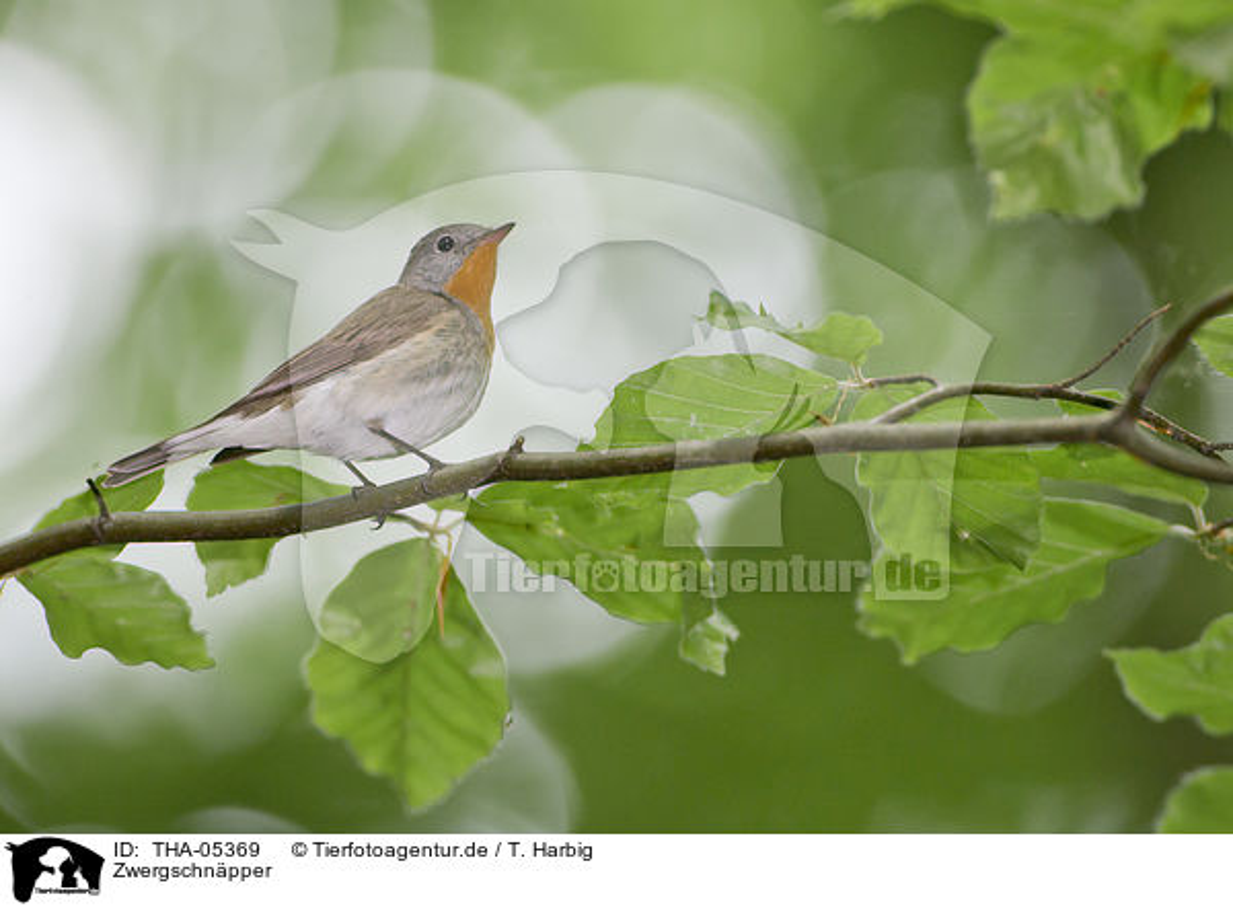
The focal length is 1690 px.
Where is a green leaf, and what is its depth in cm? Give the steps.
Pixel: (1010, 586)
Edges: (874, 635), (1157, 520)
Size in pixels = √((1157 − 874)² + (635 − 520)²) = 305 px
Real size ≈ 6.7 cm
Distance = focal length × real size ÷ size in pixels = 1690 × 6.7 ÷ 305 = 37.1 cm
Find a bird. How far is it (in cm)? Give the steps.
Pixel: (366, 370)
Edges: (107, 485), (510, 227)
Size in pixels = √((510 − 107)² + (485 − 227)²) = 479 px
Real size ≈ 12.5 cm
Distance = focal length × real size ÷ size in pixels = 1690 × 12.5 ÷ 479 = 44.1 cm
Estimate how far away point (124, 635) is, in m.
0.40
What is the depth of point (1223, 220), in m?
0.58
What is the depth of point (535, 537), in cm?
36.9
